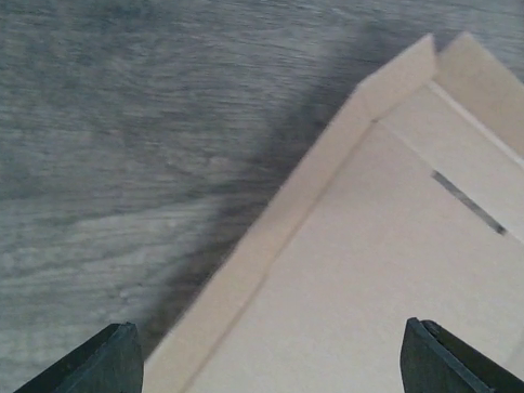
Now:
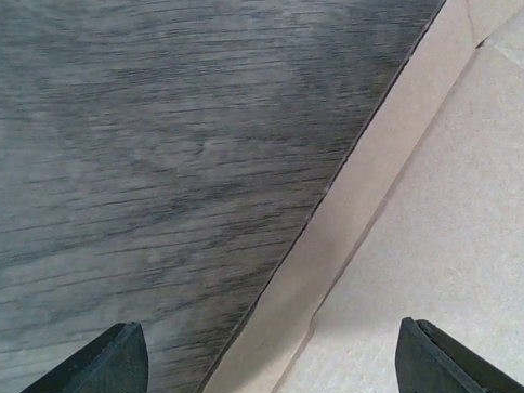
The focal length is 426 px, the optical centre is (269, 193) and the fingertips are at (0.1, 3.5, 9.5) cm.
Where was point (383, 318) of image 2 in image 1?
[308, 278]
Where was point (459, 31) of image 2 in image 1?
[360, 113]
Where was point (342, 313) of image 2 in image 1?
[283, 270]
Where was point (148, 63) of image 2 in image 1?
[183, 109]
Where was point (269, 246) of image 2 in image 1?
[243, 225]
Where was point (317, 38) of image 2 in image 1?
[282, 107]
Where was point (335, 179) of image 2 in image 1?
[285, 188]
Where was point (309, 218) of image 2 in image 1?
[262, 212]
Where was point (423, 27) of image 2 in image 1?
[340, 109]
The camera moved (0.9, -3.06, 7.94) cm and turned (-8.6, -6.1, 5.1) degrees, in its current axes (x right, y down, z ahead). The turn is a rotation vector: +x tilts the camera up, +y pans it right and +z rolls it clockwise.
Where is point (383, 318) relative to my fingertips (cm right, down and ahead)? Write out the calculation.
Same point in image 1: (308, 278)
Lens distortion: small
Corrected for the turn = (308, 278) rotated by (8.6, 6.1, -5.1) degrees = (358, 208)
Shift in y = 208 - 318 = -110 px
Pixels from centre = 208 - 193 = 15 px
Depth = (focal length * move down - pixels from centre * move ahead) / shift = (426 * (-3.06) - 15 * 7.94) / (-110) = (-1303.56 - 119.1) / (-110) = -1422.66 / (-110) = 12.9 cm
Right of the camera = (x - centre x) * depth / focal length = (383 - 269) * 12.9 / 426 = 3.5 cm
Down from the camera = (y - centre y) * depth / focal length = (318 - 193) * 12.9 / 426 = 3.8 cm
From the fingertips = (right, down, depth) - fingertips = (3.5, 3.8, 12.9) - (0.1, 3.5, 9.5) = (3.4, 0.3, 3.4) cm
Between the fingers? no
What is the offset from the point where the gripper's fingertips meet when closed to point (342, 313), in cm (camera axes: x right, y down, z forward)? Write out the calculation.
Same point in image 1: (283, 270)
Lens distortion: small
Corrected for the turn = (283, 270) rotated by (8.6, 6.1, -5.1) degrees = (332, 202)
Shift in y = 202 - 313 = -111 px
Pixels from centre = 202 - 193 = 9 px
Depth = (focal length * move down - pixels from centre * move ahead) / shift = (426 * (-3.06) - 9 * 7.94) / (-111) = (-1303.56 - 71.46) / (-111) = -1375.02 / (-111) = 12.4 cm
Right of the camera = (x - centre x) * depth / focal length = (342 - 269) * 12.4 / 426 = 2.1 cm
Down from the camera = (y - centre y) * depth / focal length = (313 - 193) * 12.4 / 426 = 3.5 cm
From the fingertips = (right, down, depth) - fingertips = (2.1, 3.5, 12.4) - (0.1, 3.5, 9.5) = (2.0, 0.0, 2.9) cm
Between the fingers? no
